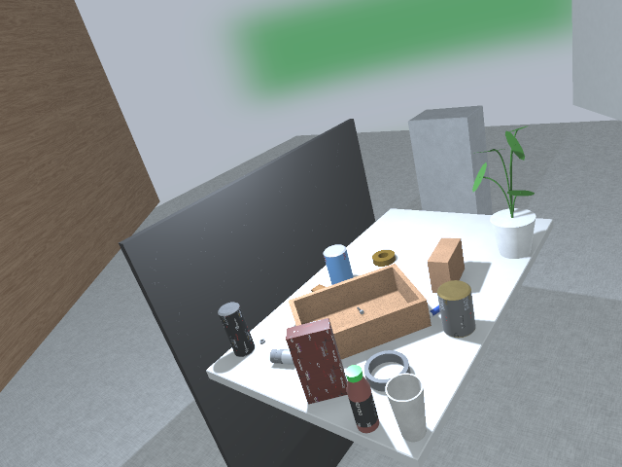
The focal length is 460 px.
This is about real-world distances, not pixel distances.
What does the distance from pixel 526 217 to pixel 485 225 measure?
9.43 inches

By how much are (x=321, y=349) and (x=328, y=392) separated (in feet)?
0.363

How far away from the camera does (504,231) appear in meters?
1.189

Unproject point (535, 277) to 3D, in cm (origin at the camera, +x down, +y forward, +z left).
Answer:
(24.7, 248.9, -125.5)

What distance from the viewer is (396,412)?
783 millimetres

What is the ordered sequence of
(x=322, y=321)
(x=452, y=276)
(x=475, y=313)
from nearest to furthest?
1. (x=322, y=321)
2. (x=475, y=313)
3. (x=452, y=276)

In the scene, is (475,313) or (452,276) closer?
(475,313)

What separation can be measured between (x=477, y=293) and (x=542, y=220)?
422mm

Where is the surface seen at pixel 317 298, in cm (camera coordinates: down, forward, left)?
(16.8, 120.0, -1.7)

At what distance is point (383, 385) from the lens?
925 mm

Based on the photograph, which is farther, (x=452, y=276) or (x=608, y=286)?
(x=608, y=286)

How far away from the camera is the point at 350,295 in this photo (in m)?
1.218

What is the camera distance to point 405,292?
1160mm

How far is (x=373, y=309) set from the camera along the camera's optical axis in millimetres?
1187

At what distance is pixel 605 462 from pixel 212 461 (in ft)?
4.922

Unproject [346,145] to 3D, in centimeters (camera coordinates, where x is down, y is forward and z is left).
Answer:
(-31.5, 164.9, -12.8)

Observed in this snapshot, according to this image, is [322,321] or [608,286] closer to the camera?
[322,321]

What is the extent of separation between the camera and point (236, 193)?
1.295 m

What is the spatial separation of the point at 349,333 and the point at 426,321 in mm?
188

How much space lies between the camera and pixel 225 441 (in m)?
1.347

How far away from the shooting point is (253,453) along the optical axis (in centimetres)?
143.4

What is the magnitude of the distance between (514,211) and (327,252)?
21.03 inches

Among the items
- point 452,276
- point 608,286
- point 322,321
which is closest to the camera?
point 322,321
